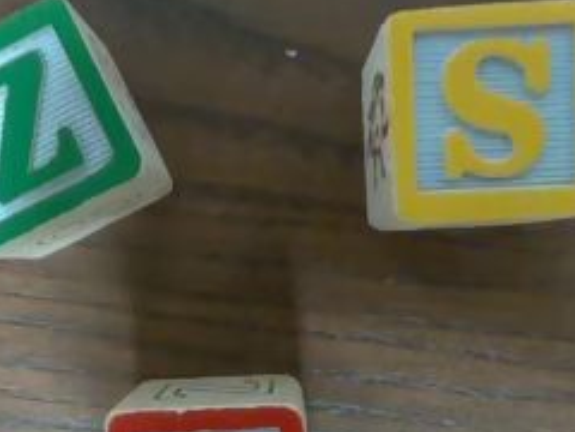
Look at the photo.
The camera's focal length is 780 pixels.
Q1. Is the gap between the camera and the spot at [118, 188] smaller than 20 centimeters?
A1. yes

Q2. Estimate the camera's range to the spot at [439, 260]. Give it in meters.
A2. 0.143 meters

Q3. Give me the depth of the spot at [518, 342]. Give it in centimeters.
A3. 14.2 centimeters

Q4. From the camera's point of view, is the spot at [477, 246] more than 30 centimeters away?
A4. no

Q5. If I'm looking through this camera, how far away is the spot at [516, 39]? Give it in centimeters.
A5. 11.5 centimeters

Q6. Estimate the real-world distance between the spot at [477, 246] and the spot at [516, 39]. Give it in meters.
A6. 0.041 meters

